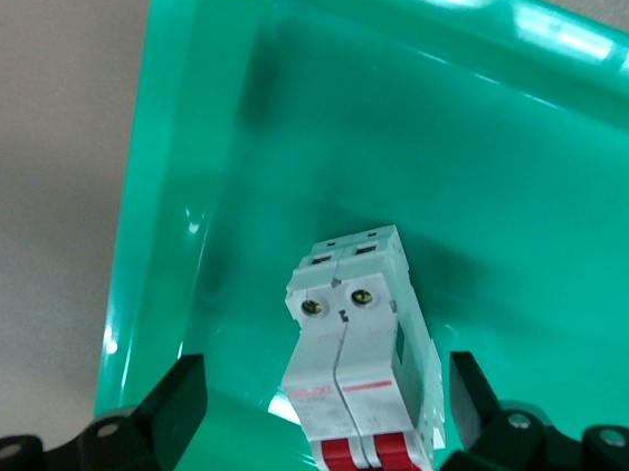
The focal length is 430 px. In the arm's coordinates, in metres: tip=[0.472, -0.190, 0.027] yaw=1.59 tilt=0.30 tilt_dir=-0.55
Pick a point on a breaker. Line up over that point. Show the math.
Breaker: at (361, 384)
Going straight down, the gripper lands at: (327, 362)
Error right in the picture ≈ 0.017 m
Error up in the picture ≈ 0.021 m (measured parallel to the ground, though from here the point appears below the landing spot)
Picture right, in the arm's axes = (cos(yaw), sin(yaw)) = (cos(1.59), sin(1.59)) = (-0.019, 1.000)
Picture up, in the arm's axes = (-sin(yaw), cos(yaw)) = (-1.000, -0.019)
Move = error right × picture right + error up × picture up = 0.017 × (-0.019, 1.000) + 0.021 × (-1.000, -0.019) = (-0.021, 0.017) m
Target = tip + move = (0.472, -0.190) + (-0.021, 0.017) = (0.451, -0.173) m
Distance to move = √((-0.021)² + 0.017²) = 0.027 m
Lined up before the move (within 0.02 m)? 0.027 ≥ 0.02, so no
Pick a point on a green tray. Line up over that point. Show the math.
Green tray: at (339, 85)
Going straight down, the gripper lands at: (327, 362)
Error right in the picture ≈ 0.001 m
Error up in the picture ≈ 0.099 m
Picture right, in the arm's axes = (cos(yaw), sin(yaw)) = (cos(1.59), sin(1.59)) = (-0.019, 1.000)
Picture up, in the arm's axes = (-sin(yaw), cos(yaw)) = (-1.000, -0.019)
Move = error right × picture right + error up × picture up = 0.001 × (-0.019, 1.000) + 0.099 × (-1.000, -0.019) = (-0.099, -0.001) m
Target = tip + move = (0.472, -0.190) + (-0.099, -0.001) = (0.373, -0.191) m
Distance to move = √((-0.099)² + (-0.001)²) = 0.099 m
Lined up before the move (within 0.02 m)? 0.099 ≥ 0.02, so no
